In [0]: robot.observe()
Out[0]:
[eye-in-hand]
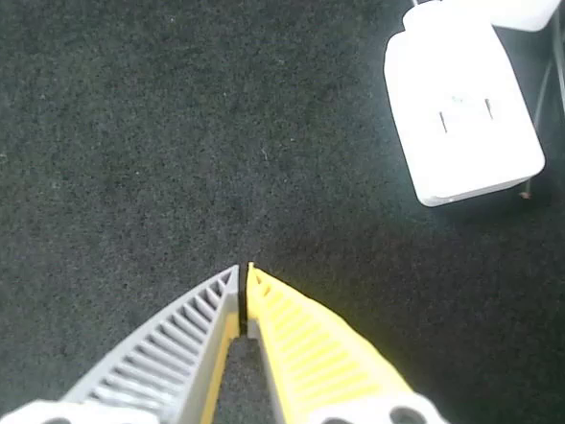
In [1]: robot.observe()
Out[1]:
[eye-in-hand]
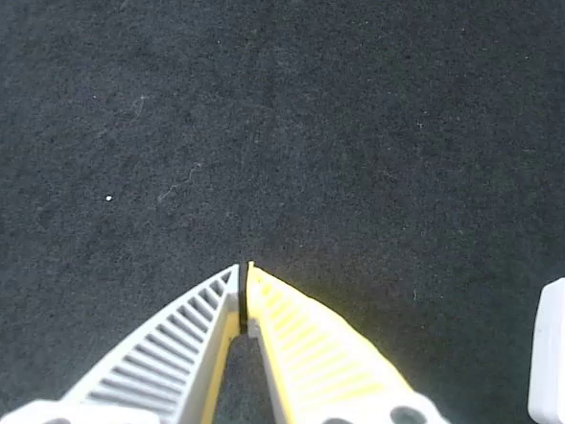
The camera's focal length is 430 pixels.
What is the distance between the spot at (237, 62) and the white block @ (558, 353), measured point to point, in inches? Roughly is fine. 7
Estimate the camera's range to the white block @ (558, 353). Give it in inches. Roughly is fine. 6
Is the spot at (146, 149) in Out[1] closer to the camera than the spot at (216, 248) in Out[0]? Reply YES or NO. NO
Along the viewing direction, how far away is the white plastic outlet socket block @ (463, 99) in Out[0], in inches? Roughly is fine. 5
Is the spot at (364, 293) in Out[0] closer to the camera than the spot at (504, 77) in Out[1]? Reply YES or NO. YES
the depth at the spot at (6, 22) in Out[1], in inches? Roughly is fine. 8
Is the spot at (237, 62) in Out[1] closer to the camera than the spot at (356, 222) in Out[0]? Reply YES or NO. NO
